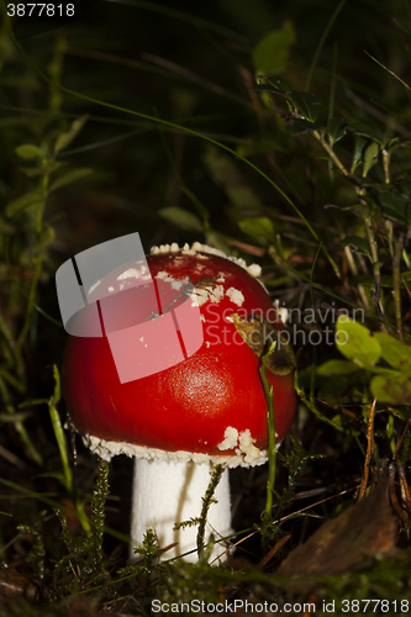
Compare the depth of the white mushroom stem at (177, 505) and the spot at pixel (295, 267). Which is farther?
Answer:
spot at pixel (295, 267)
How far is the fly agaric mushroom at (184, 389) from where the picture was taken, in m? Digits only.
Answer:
0.221
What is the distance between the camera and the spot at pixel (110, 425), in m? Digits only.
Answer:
0.228
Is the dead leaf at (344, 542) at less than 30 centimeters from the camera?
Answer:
Yes.
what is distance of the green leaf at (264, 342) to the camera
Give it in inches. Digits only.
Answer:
9.0
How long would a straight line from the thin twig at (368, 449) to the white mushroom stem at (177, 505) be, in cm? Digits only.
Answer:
7.3
